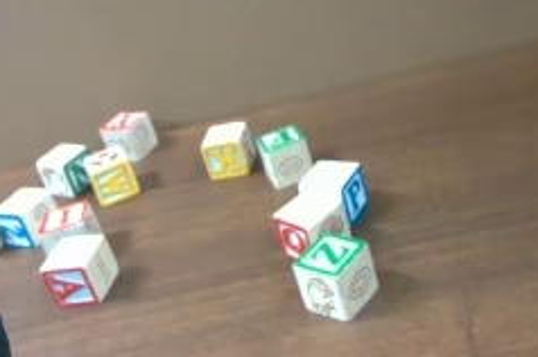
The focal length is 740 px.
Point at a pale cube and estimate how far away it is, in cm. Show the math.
Location: (337, 283)
Edges: (307, 307), (368, 246)
Span in pixels = √((368 - 307)² + (307 - 246)²) = 86 px
Physical span ≈ 4.6 cm
Depth = focal length × physical span / span in pixels = 740 × 4.6 / 86 = 39.6 cm
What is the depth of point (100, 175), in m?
0.535
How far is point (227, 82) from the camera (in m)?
0.638
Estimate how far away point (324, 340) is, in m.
0.371
